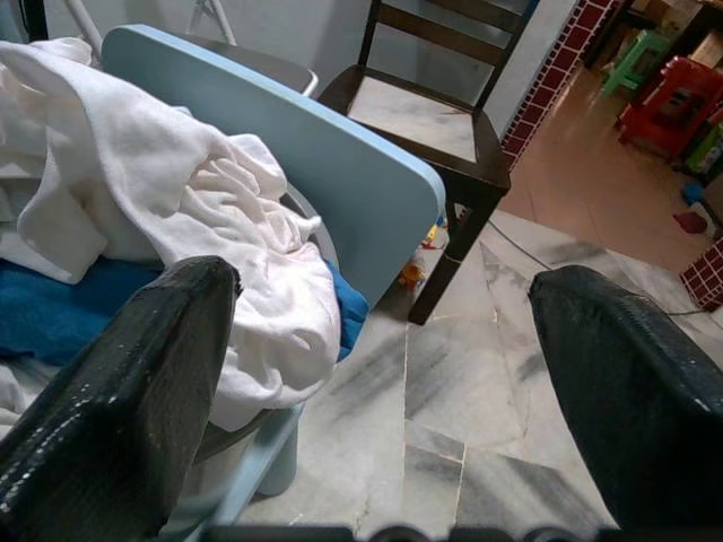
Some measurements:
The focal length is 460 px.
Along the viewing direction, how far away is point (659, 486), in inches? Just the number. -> 2.6
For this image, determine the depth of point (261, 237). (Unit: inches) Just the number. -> 10.5
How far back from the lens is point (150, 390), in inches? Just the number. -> 2.4
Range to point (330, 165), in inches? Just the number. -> 16.3
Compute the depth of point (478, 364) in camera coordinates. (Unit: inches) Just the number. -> 42.9
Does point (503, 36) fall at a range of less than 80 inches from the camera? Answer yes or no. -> yes
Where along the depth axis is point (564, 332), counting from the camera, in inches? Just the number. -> 3.5
